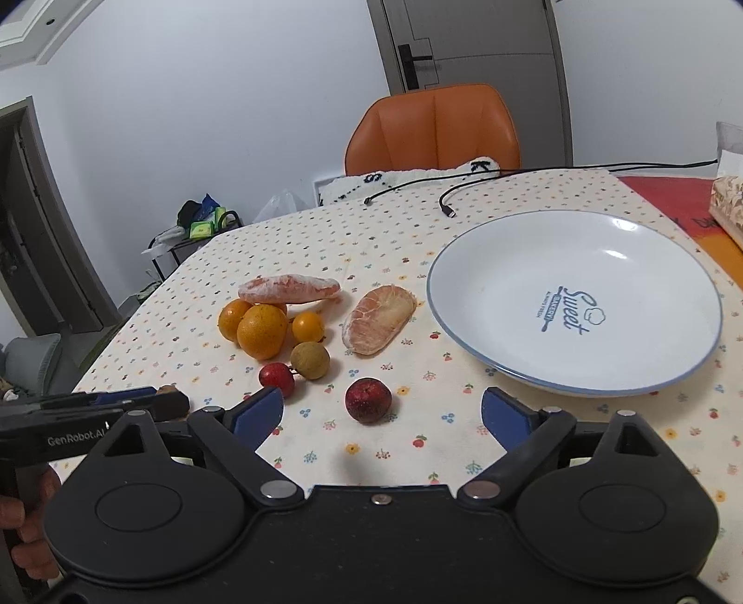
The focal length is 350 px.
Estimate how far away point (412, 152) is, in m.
0.868
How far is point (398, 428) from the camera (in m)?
0.184
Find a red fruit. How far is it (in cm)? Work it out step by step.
Position in the image: (368, 400)
Edges: (351, 384), (384, 416)
Size in pixels = √((384 − 351)² + (416 − 384)²) = 46 px
True size ≈ 2.6 cm
Distance = focal length × true size ÷ size in pixels = 350 × 2.6 ÷ 46 = 19.8 cm
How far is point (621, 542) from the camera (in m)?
0.035
